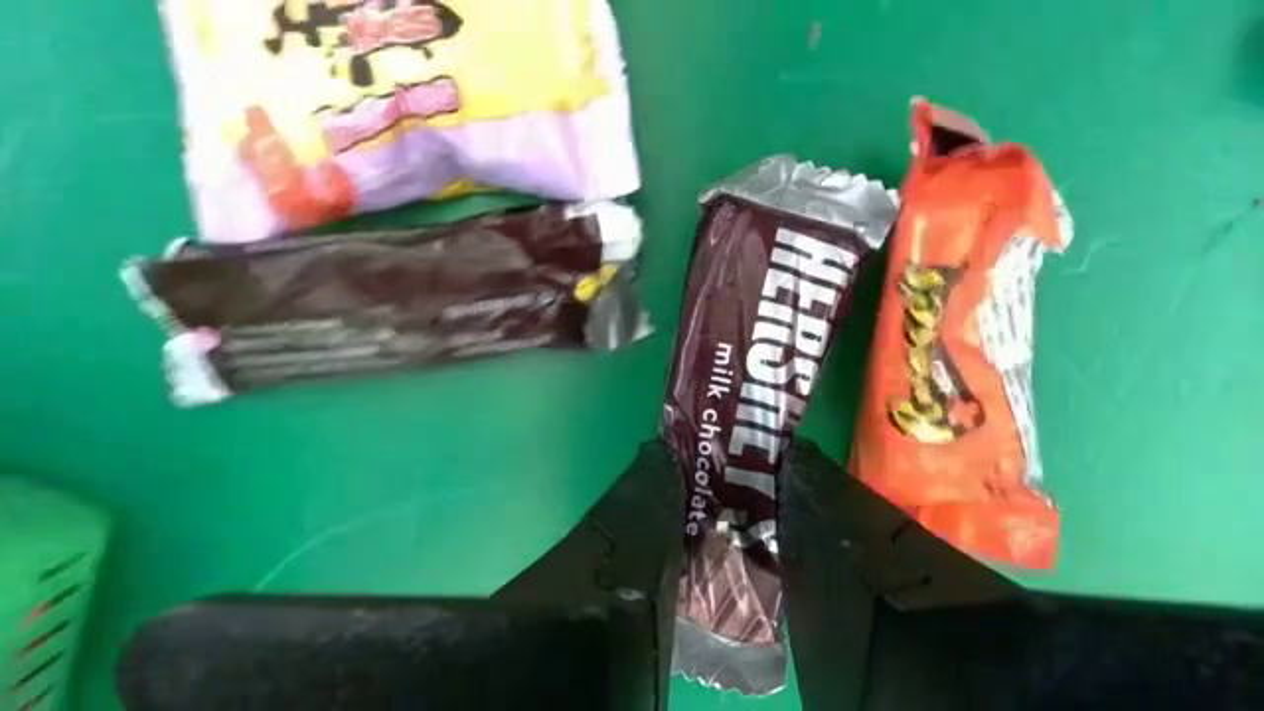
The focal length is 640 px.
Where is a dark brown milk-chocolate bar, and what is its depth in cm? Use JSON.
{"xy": [796, 216], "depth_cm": 9.8}
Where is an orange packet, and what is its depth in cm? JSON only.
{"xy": [945, 453], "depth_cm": 10.3}
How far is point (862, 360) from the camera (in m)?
0.117
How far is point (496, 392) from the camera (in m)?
0.117
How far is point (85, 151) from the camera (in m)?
0.115
